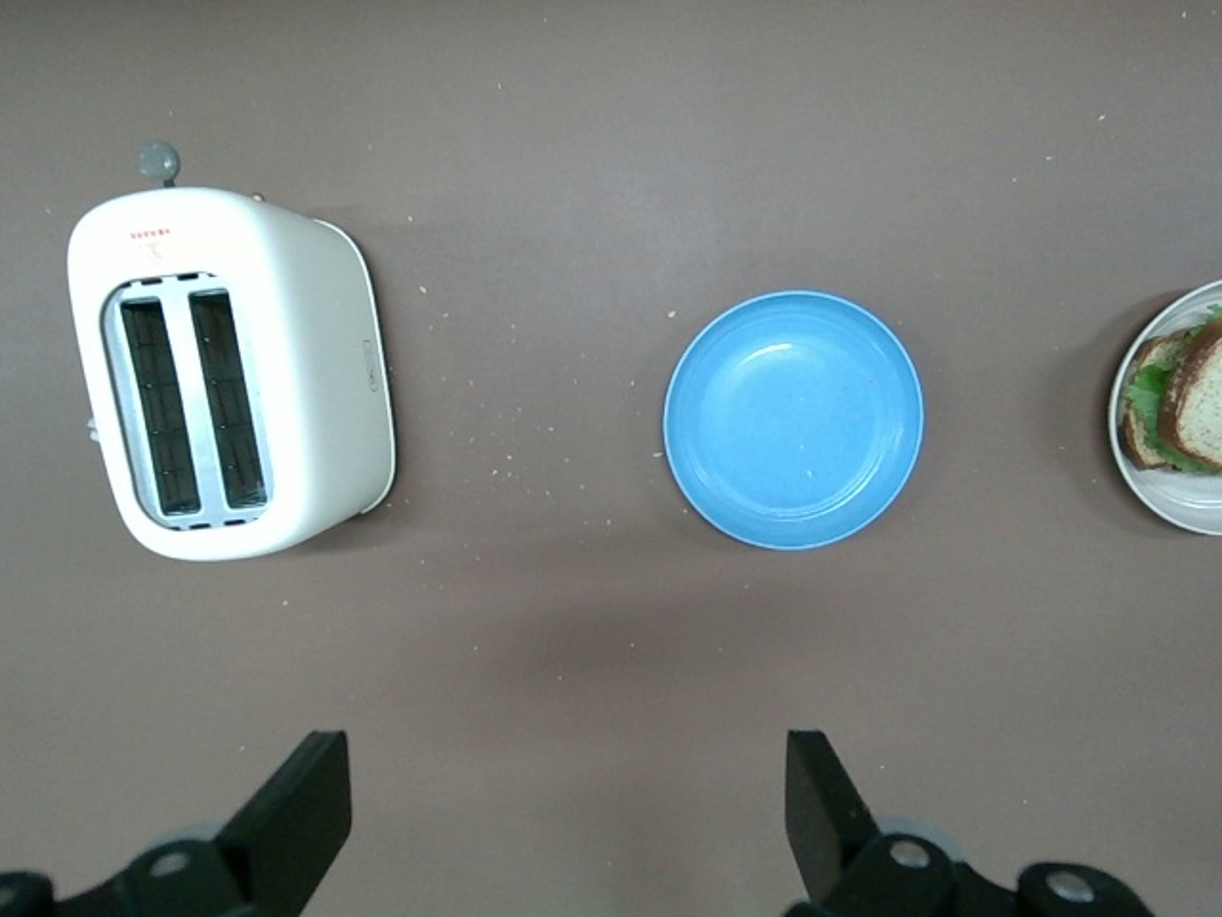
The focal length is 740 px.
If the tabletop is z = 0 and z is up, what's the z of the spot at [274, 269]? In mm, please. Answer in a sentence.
Its height is 153 millimeters.
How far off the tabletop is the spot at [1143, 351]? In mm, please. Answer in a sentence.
Its height is 22 millimeters.
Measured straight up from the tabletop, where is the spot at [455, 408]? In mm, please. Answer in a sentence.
Its height is 0 millimeters.
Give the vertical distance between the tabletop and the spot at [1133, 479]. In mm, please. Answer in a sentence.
Its height is 20 millimeters.
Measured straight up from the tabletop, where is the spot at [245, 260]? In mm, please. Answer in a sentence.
Its height is 162 millimeters.
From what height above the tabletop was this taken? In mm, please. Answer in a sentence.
It's 591 millimeters up.
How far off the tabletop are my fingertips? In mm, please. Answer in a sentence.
The drop is 439 millimeters.
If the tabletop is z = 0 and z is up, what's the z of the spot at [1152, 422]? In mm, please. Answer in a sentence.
It's 33 millimeters up.
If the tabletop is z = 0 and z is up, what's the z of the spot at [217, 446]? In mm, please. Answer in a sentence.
Its height is 157 millimeters.
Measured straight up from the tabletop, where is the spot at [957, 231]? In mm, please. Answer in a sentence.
It's 0 millimeters up.
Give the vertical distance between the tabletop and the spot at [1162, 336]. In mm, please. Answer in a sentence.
It's 16 millimeters up.
